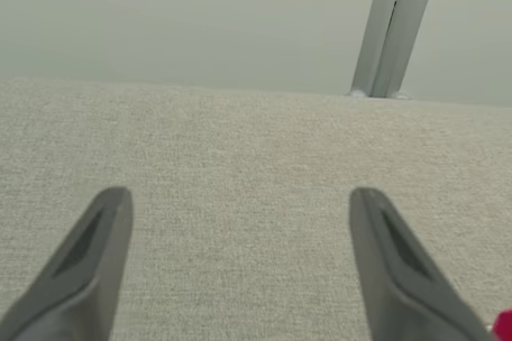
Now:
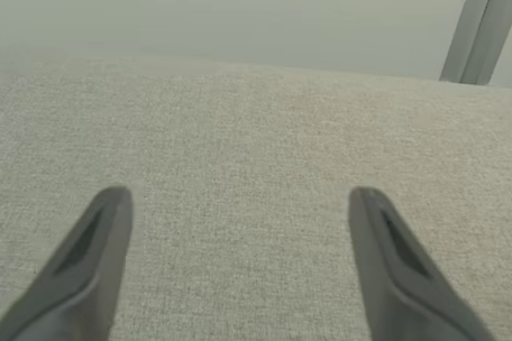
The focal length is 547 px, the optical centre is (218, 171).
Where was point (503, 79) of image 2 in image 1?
[411, 90]
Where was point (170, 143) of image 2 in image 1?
[27, 185]
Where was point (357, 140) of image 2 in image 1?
[245, 171]
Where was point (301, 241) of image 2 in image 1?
[170, 302]
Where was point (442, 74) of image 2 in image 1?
[353, 86]
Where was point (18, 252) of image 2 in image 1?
out of view
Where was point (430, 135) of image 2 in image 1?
[325, 159]
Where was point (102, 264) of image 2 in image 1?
on the gripper
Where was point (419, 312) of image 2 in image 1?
on the gripper
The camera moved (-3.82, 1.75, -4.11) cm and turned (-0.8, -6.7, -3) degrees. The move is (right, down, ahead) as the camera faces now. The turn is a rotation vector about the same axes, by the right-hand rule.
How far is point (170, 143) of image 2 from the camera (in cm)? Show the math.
Same point in image 1: (27, 185)
Lens distortion: small
With the camera's turn undone = (27, 185) rotated by (0.8, 6.7, 3) degrees = (96, 169)
Parallax in x = 96 - 170 = -74 px
Pixels from centre = 96 - 218 = -122 px
Depth = (focal length · move right - pixels from centre · move ahead) / parallax = (547 · (-3.82) - (-122) · (-4.11)) / (-74) = (-2089.54 - 501.42) / (-74) = -2590.96 / (-74) = 35.0 cm
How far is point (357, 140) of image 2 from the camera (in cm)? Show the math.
Same point in image 1: (245, 171)
Lens distortion: small
With the camera's turn undone = (245, 171) rotated by (0.8, 6.7, 3) degrees = (310, 166)
Parallax in x = 310 - 357 = -47 px
Pixels from centre = 310 - 218 = 92 px
Depth = (focal length · move right - pixels from centre · move ahead) / parallax = (547 · (-3.82) - 92 · (-4.11)) / (-47) = (-2089.54 - (-378.12)) / (-47) = -1711.42 / (-47) = 36.4 cm
